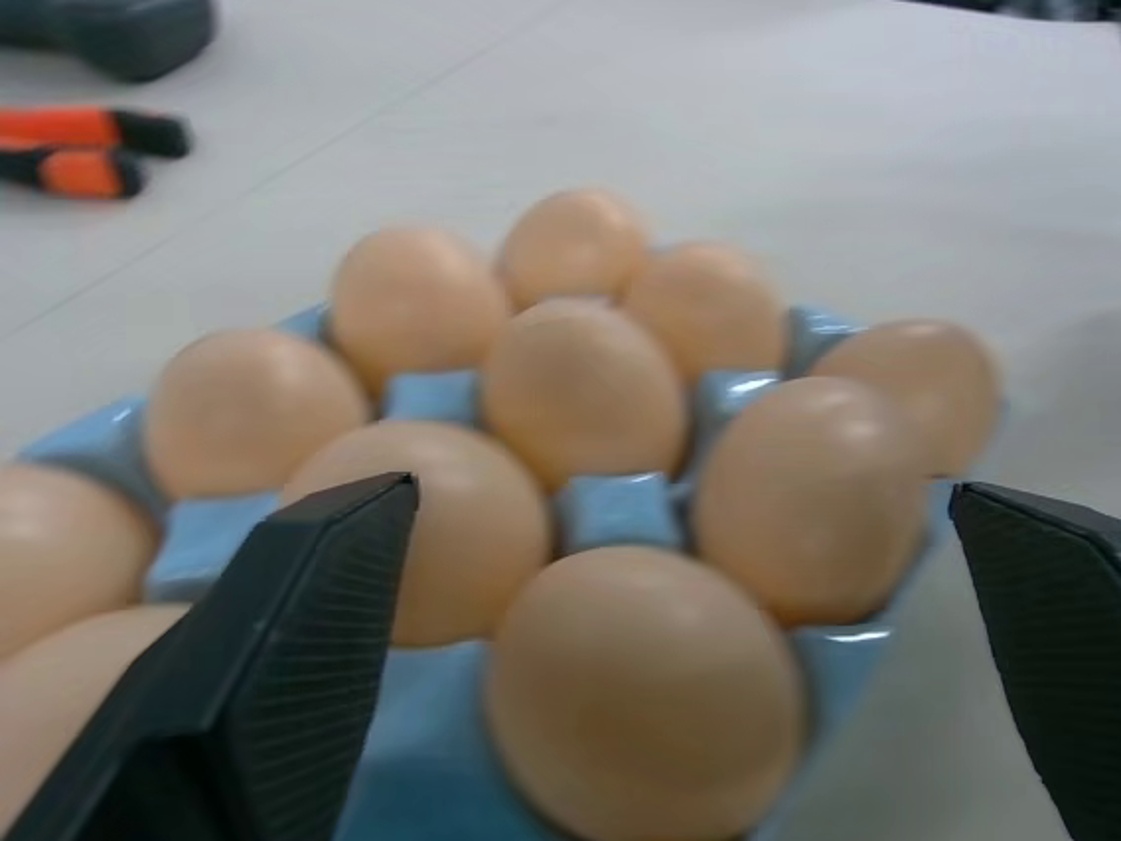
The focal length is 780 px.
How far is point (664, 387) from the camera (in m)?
0.147
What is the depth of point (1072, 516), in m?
0.080
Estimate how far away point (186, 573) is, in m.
0.113
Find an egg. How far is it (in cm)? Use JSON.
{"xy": [644, 693], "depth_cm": 8.9}
